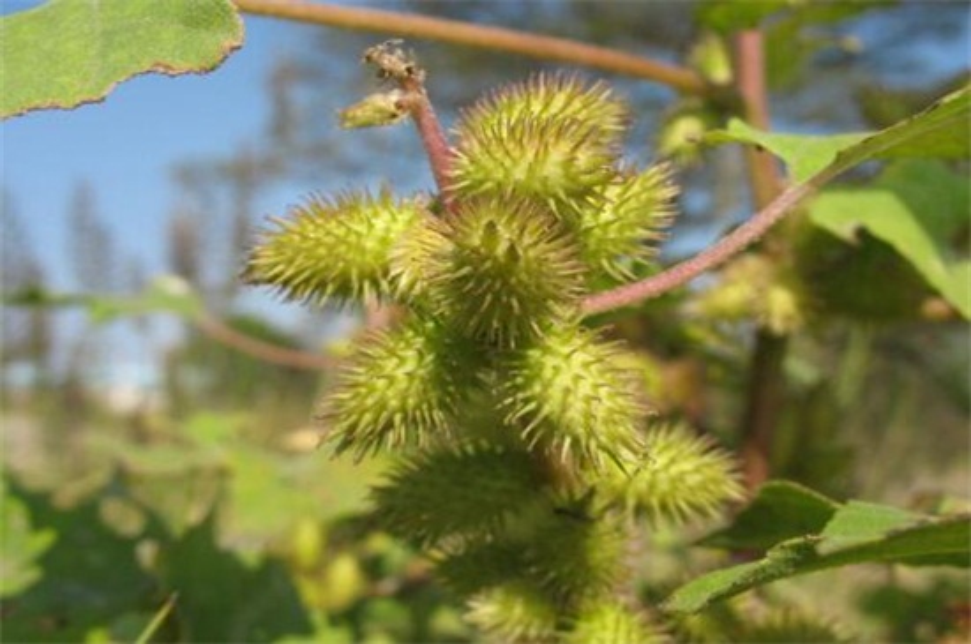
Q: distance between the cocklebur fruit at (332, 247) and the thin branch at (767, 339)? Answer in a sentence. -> In the real scene, the cocklebur fruit at (332, 247) and the thin branch at (767, 339) are separated by 13.1 cm, point to point.
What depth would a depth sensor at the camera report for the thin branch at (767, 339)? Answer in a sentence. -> The thin branch at (767, 339) lies at roughly 37.6 cm from the camera.
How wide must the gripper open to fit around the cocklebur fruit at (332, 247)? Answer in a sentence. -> A grasp on the cocklebur fruit at (332, 247) requires a jaw opening of about 1.4 cm.
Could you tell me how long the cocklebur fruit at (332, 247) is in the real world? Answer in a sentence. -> The length of the cocklebur fruit at (332, 247) is about 2.3 cm.
